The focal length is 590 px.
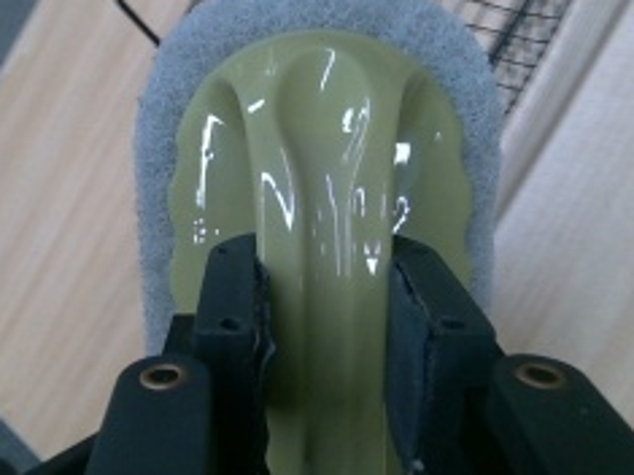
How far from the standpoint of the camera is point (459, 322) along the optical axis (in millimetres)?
80

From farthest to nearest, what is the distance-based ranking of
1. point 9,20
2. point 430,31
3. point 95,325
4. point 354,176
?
point 9,20, point 95,325, point 430,31, point 354,176

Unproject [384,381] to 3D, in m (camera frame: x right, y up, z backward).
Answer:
(0.010, -0.023, -0.093)

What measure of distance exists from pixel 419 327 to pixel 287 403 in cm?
2.5

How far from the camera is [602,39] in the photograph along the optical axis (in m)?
0.293

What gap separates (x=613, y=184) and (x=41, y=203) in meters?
0.344

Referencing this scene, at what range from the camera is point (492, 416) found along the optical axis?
2.83 inches

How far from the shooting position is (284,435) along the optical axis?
0.092 m

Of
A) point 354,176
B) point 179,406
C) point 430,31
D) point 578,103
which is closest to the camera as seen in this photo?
point 179,406

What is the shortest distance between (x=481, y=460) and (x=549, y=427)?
16 mm

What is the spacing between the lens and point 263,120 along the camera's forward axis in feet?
0.303

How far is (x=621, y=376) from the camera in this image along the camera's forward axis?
258 millimetres

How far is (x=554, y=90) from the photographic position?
11.60 inches

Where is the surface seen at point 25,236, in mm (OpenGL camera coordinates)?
(-204, 1, -391)

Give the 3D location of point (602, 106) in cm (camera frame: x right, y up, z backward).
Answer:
(13.1, 6.0, -28.6)

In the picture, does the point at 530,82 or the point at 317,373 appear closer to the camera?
the point at 317,373

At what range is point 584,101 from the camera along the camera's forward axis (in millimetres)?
289

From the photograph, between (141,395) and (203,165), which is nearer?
(141,395)

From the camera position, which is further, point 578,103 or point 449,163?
point 578,103

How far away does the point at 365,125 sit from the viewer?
0.302ft

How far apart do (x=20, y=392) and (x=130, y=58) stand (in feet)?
0.772

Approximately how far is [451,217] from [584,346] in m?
0.185

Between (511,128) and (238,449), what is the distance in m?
0.257
